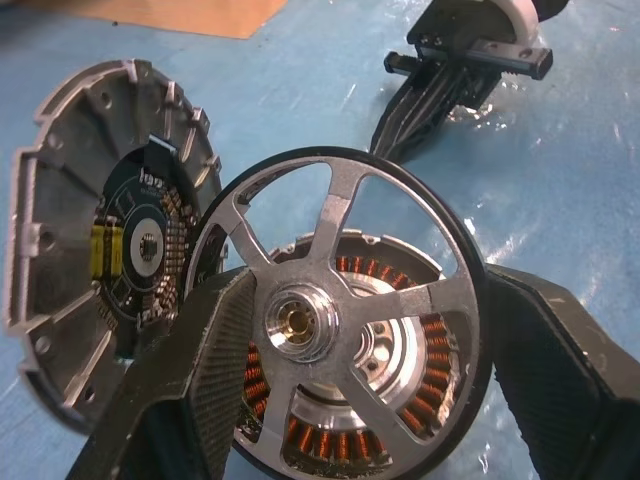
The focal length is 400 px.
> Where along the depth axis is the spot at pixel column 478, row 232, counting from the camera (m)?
0.207 m
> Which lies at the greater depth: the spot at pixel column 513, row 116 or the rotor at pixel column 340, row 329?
The spot at pixel column 513, row 116
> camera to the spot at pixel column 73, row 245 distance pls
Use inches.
3.3 in
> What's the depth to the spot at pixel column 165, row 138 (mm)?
112 mm
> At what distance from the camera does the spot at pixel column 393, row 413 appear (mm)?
92 mm
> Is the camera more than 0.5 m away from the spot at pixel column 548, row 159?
No
